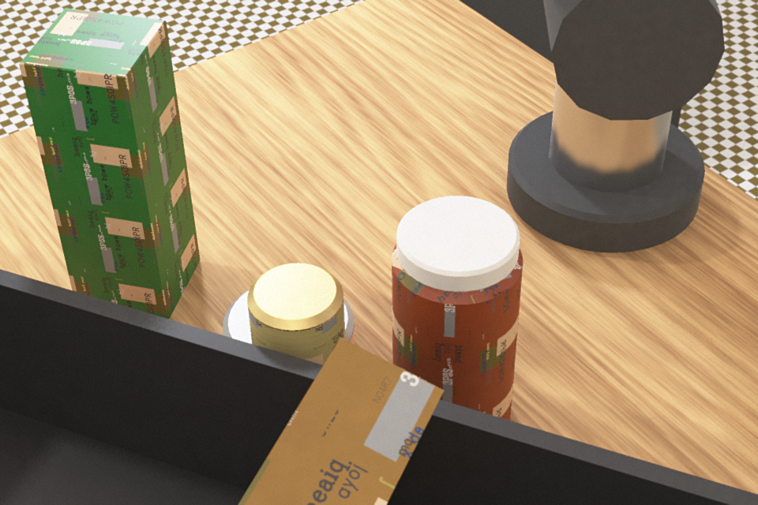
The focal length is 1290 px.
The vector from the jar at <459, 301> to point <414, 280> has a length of 3 centimeters.
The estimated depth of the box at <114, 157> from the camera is 79 centimeters.
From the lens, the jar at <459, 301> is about 70 centimeters away.
